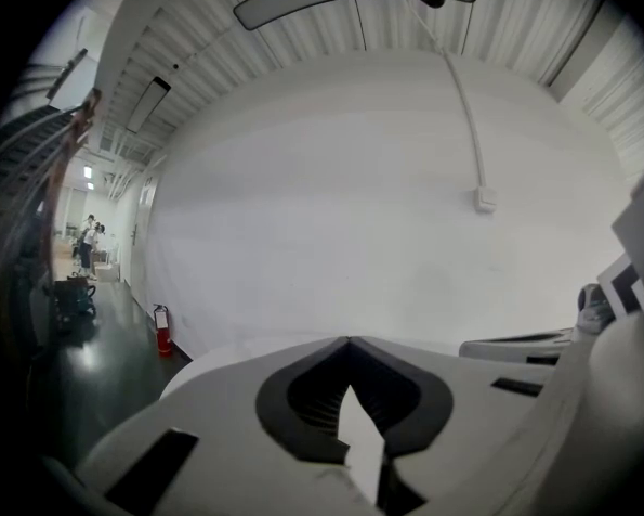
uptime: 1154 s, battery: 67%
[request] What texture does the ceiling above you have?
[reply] The ceiling has a ridged, corrugated texture.
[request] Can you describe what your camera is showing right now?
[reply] I see my dark gripper fingers in front of a large white wall, with a red fire extinguisher on a dark floor to the left, people in the background, and a ridged ceiling with lights above.
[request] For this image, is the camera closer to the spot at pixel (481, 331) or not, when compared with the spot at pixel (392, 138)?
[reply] Yes
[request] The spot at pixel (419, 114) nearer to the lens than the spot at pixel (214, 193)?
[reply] Yes
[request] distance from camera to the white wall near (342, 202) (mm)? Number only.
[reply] 657
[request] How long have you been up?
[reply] I have been up for 1154 seconds.
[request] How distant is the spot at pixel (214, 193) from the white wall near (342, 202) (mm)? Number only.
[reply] 868
